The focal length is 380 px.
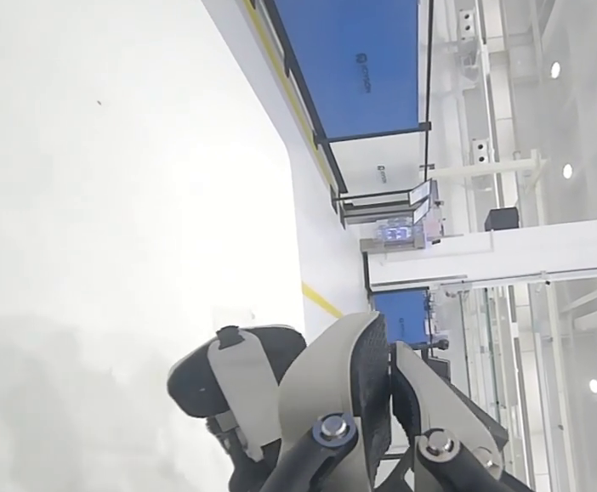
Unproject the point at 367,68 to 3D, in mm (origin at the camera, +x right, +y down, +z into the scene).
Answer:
(389, -874, 2094)

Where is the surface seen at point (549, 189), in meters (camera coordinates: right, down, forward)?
(2.865, -0.645, 3.983)

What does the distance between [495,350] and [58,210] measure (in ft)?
16.18

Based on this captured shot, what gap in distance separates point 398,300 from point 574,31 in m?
3.04

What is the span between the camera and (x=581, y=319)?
346.6 cm

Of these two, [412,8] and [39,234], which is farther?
[412,8]

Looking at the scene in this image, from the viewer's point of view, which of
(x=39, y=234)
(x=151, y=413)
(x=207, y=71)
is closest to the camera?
(x=39, y=234)

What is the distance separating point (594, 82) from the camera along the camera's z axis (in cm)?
329.5

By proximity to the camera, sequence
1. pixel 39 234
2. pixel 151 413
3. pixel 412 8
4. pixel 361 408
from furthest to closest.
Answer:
1. pixel 412 8
2. pixel 151 413
3. pixel 39 234
4. pixel 361 408

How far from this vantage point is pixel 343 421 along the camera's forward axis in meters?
0.08

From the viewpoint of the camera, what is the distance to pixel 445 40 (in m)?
4.23

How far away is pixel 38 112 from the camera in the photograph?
10.30 inches

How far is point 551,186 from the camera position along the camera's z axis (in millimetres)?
3951

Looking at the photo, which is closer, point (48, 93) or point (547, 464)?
point (48, 93)

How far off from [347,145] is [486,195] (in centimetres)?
229.7

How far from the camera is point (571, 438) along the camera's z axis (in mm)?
3421

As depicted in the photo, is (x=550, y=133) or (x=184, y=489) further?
(x=550, y=133)

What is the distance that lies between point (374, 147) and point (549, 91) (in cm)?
275.4

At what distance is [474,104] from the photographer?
4273 millimetres

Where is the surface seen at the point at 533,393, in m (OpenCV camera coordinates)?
(2.926, 1.802, 3.962)

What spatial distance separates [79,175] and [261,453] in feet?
0.70

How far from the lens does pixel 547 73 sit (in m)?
4.11

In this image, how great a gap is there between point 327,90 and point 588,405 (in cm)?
391.7
